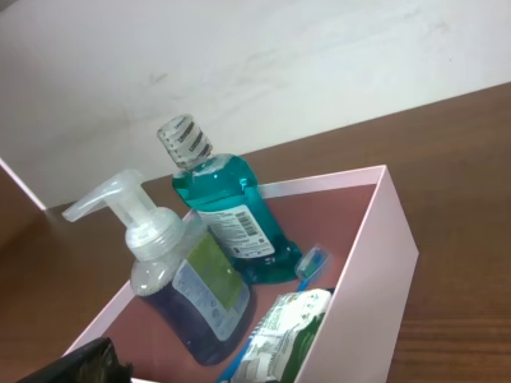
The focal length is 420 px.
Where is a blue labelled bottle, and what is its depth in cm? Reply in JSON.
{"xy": [214, 183], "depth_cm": 33.4}
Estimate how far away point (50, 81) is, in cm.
76.3
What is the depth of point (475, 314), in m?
0.287
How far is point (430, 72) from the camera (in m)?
0.576
